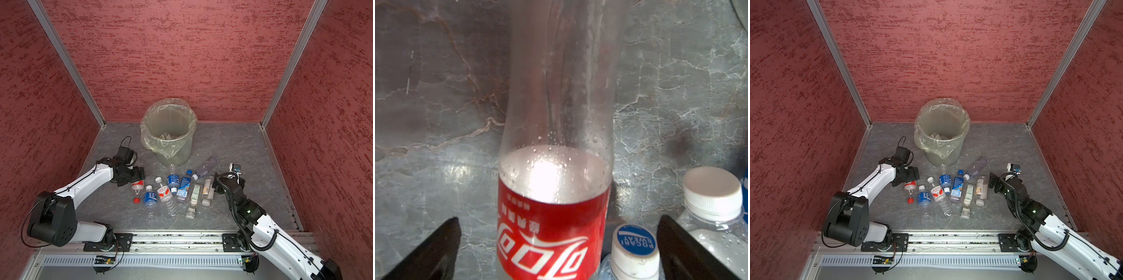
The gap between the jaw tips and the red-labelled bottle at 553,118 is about 6.9cm.
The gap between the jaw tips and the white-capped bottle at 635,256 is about 6.8cm.
